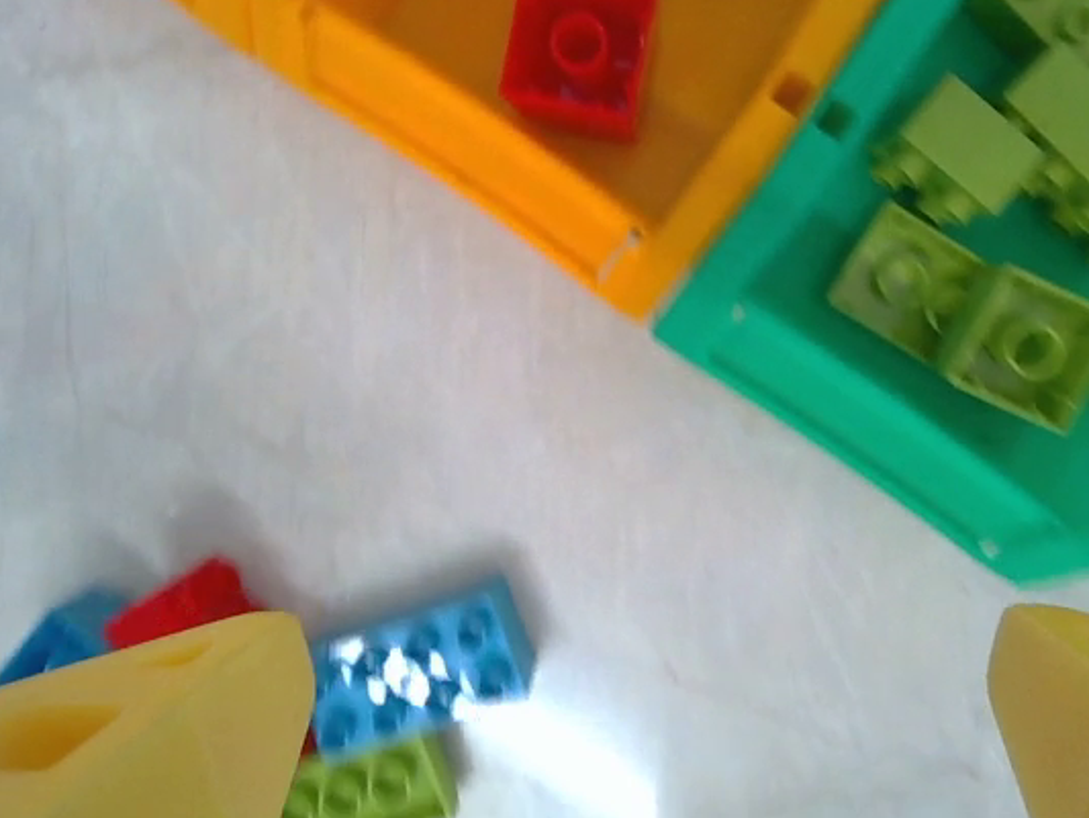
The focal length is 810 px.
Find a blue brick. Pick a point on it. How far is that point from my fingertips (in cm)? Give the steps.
Where the fingertips would meet: at (646, 651), depth ~ 9.3 cm
Blue brick: at (409, 673), depth ~ 22.7 cm
Forward = object depth - fingertip depth = 22.7 - 9.3 = 13.4 cm
Right of the fingertips ~ -6.5 cm
Down from the fingertips ~ 5.7 cm
Distance = sqrt(forward**2 + right**2 + down**2) = sqrt(13.4**2 + (-6.5)**2 + 5.7**2) = 15.9 cm
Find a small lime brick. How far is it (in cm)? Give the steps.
Position in the image: (1026, 346)
Edge pixels: (998, 405), (1057, 287)
Apparent size = sqrt((1057 - 998)**2 + (405 - 287)**2) = 132 px
Actual size ~ 3.2 cm
Distance = focal length * actual size / apparent size = 810 * 3.2 / 132 = 19.6 cm
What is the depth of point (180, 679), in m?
0.073
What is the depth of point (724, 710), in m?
0.246
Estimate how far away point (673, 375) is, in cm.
23.8
